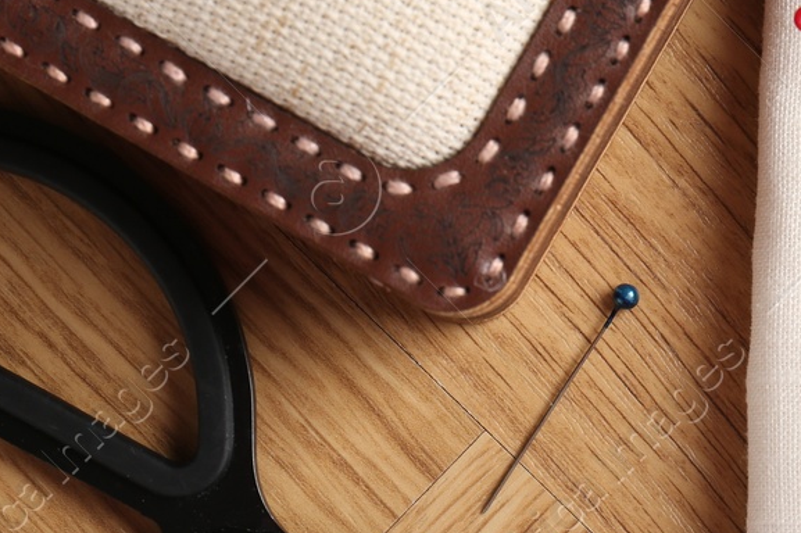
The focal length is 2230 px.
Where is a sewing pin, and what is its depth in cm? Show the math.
Position in the image: (544, 419)
Edge pixels: (482, 511), (633, 282)
Size in pixels = √((633 − 482)² + (511 − 282)²) = 274 px
Physical size ≈ 3.4 cm
Distance = focal length × physical size ÷ size in pixels = 2230 × 3.4 ÷ 274 = 27.7 cm
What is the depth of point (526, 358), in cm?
27.7
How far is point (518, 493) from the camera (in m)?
0.277
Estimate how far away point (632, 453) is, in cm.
27.8
